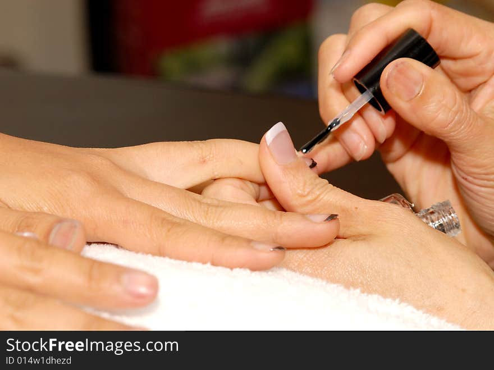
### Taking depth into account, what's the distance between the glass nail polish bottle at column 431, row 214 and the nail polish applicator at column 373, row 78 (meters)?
0.059 m

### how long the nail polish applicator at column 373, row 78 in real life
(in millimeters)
67 mm

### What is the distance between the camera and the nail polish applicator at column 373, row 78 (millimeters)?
346 mm

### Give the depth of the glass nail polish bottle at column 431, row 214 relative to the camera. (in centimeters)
33.3 cm

